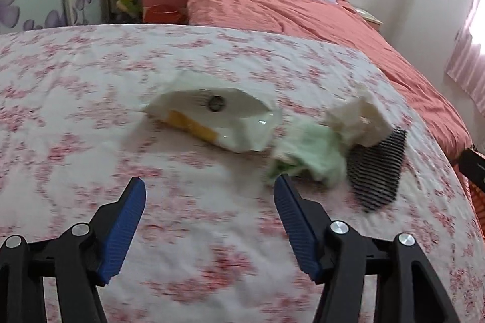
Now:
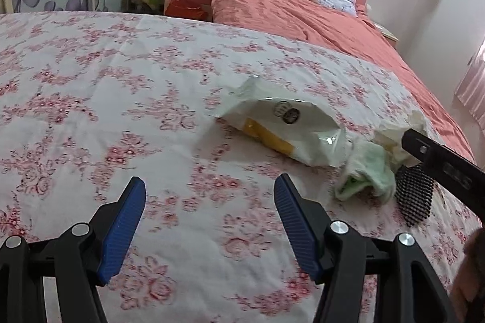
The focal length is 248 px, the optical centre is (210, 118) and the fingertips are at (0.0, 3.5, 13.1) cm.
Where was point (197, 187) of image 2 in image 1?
[120, 177]
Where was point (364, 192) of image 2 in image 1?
[304, 177]
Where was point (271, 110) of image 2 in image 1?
[192, 100]
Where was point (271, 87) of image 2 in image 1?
[200, 78]
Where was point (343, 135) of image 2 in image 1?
[277, 118]
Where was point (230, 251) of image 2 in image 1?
[146, 237]
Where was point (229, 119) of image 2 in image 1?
[152, 112]
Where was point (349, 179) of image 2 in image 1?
[278, 163]
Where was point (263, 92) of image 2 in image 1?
[186, 83]
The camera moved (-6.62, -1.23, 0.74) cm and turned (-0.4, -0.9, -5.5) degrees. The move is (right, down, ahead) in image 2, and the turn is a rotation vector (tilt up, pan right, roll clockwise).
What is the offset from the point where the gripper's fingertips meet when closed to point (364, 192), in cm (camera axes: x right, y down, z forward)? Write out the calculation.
Match in image 1: (304, 177)
Lens distortion: too large to triangulate
Depth by eye ≈ 20.5 cm
Right of the camera ≈ 15.4 cm
Down from the camera ≈ 7.5 cm
From the fingertips = (right, down, depth) − fingertips = (15.4, 7.5, 20.5) − (0.0, 3.5, 13.1) = (15.4, 4.0, 7.4) cm
Between the fingers? no
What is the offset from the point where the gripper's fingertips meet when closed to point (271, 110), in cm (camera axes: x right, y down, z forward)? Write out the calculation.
Match in image 1: (192, 100)
Lens distortion: small
Without the rotation = (192, 100) rotated by (0.4, 0.9, 5.5) degrees = (198, 97)
Parallax in x = 198 − 271 = -73 px
Pixels from centre = 198 − 210 = -12 px
Depth = (focal length × move right − pixels from centre × move ahead) / parallax = (248 × (-6.62) − (-12) × 0.74) / (-73) = (-1641.76 − (-8.88)) / (-73) = -1632.88 / (-73) = 22.4 cm
Right of the camera = (x − centre x) × depth / focal length = (271 − 210) × 22.4 / 248 = 5.5 cm
Down from the camera = (y − centre y) × depth / focal length = (110 − 118) × 22.4 / 248 = -0.7 cm
From the fingertips = (right, down, depth) − fingertips = (5.5, -0.7, 22.4) − (0.0, 3.5, 13.1) = (5.5, -4.2, 9.3) cm
Between the fingers? no
